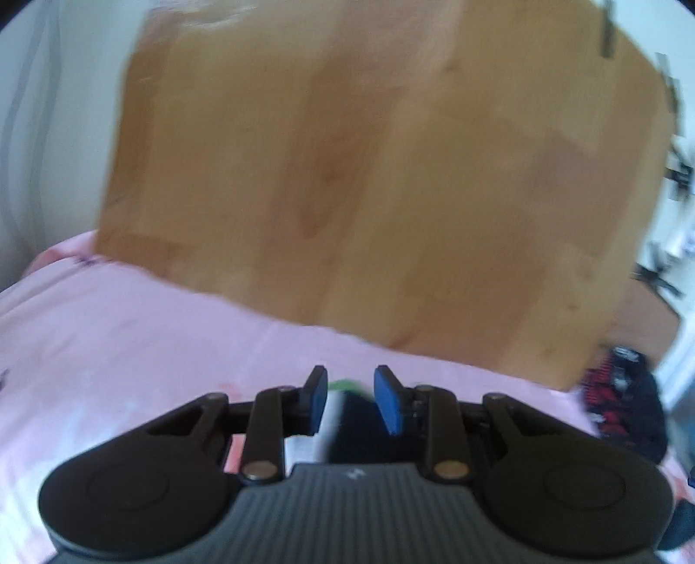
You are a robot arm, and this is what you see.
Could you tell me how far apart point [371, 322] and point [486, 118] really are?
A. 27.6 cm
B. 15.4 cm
A. 27.6 cm

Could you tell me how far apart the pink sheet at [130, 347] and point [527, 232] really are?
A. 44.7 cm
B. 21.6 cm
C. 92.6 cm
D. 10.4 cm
A. 44.7 cm

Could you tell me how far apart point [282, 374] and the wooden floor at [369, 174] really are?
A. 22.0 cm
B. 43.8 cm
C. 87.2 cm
A. 22.0 cm

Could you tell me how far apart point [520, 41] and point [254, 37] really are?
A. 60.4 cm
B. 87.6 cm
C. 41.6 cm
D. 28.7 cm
D. 28.7 cm

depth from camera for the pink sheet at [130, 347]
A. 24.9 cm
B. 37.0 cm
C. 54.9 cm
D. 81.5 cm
A. 24.9 cm

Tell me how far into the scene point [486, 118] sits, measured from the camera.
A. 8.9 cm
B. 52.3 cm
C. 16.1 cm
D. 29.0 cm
D. 29.0 cm

